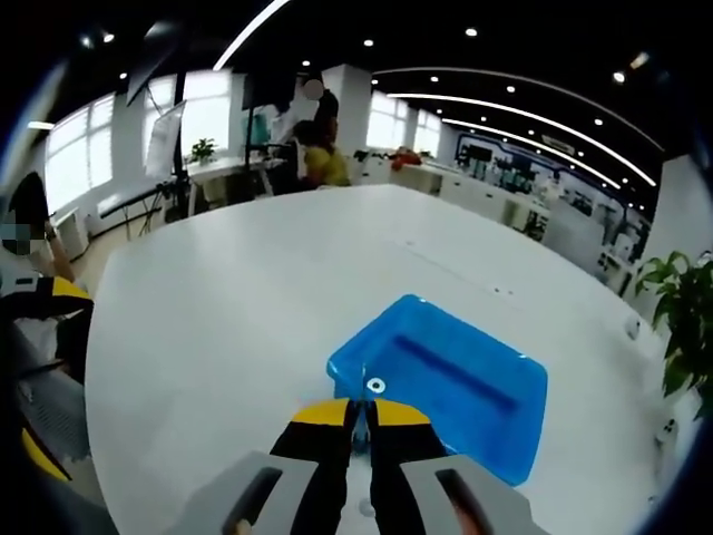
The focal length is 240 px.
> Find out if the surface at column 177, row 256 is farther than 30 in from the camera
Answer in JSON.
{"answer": false}
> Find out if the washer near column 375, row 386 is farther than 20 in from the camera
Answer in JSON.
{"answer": false}
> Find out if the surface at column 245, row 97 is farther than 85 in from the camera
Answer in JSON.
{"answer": false}
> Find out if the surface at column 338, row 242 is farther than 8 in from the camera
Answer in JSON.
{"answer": true}
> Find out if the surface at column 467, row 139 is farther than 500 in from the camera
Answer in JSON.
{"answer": false}
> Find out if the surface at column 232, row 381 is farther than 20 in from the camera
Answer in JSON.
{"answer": false}
